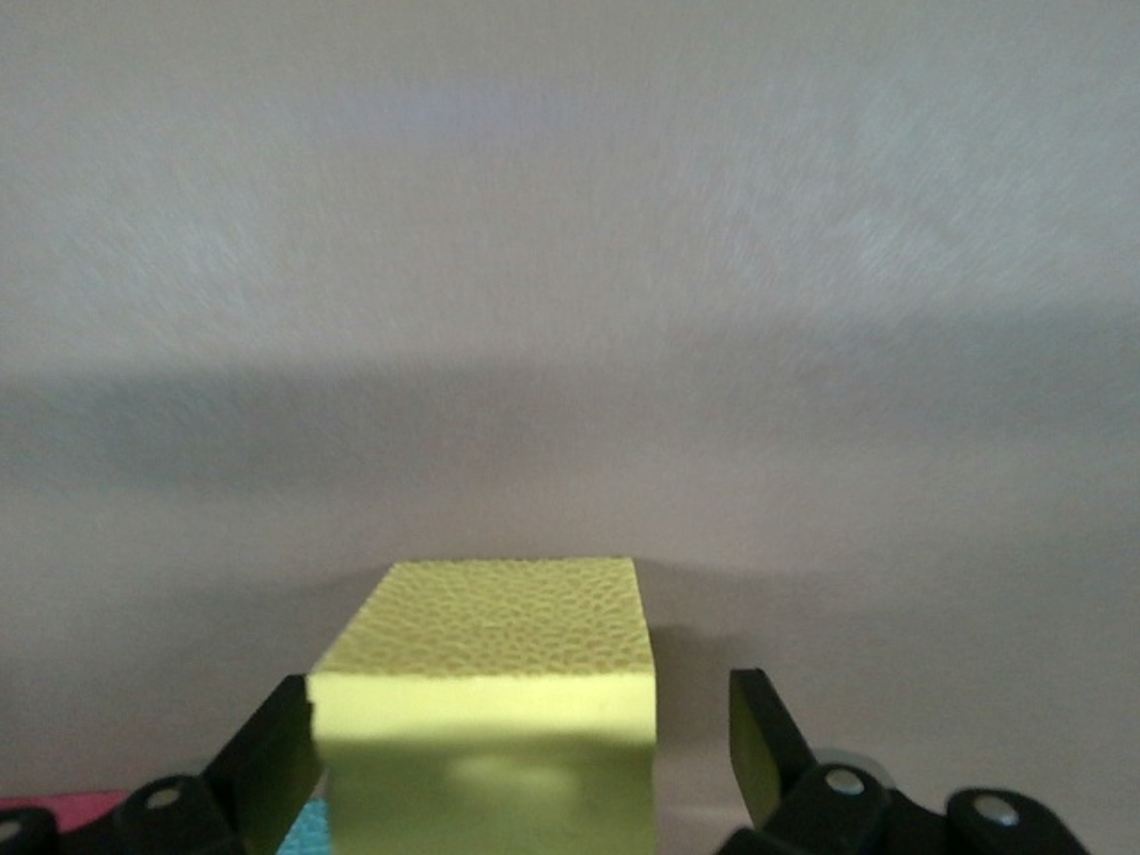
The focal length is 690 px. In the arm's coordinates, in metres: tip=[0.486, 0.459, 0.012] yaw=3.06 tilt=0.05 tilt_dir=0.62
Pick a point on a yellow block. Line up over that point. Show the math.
Yellow block: pixel (490, 697)
Spot straight below the gripper: (529, 681)
Gap right in the picture ~ -0.001 m
Gap up in the picture ~ 0.024 m (as if seen from straight overhead; perspective puts the point's pixel below the landing spot)
Picture right, in the arm's axes = (cos(yaw), sin(yaw)) = (cos(3.06), sin(3.06)) = (-0.997, 0.082)
Picture up, in the arm's axes = (-sin(yaw), cos(yaw)) = (-0.082, -0.997)
Move = gap right * picture right + gap up * picture up = -0.001 * (-0.997, 0.082) + 0.024 * (-0.082, -0.997) = (-0.001, -0.024) m
New position = tip + move = (0.486, 0.459) + (-0.001, -0.024) = (0.485, 0.435) m
Length of the move = sqrt((-0.001)**2 + (-0.024)**2) = 0.024 m
Already lined up (within 0.02 m)? 0.024 >= 0.02, so no
